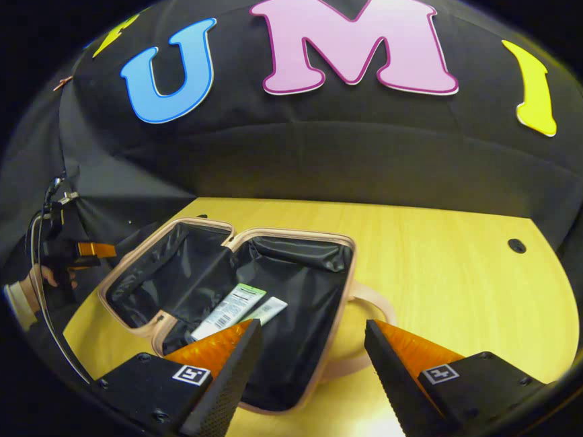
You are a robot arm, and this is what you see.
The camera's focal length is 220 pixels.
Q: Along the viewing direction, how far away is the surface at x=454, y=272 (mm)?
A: around 301 mm
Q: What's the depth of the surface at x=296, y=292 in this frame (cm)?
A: around 32.9 cm
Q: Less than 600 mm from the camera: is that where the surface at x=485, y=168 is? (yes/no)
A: yes
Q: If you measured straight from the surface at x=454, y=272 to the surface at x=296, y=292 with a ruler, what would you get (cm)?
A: around 29.2 cm
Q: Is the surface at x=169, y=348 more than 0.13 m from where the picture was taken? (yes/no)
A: yes
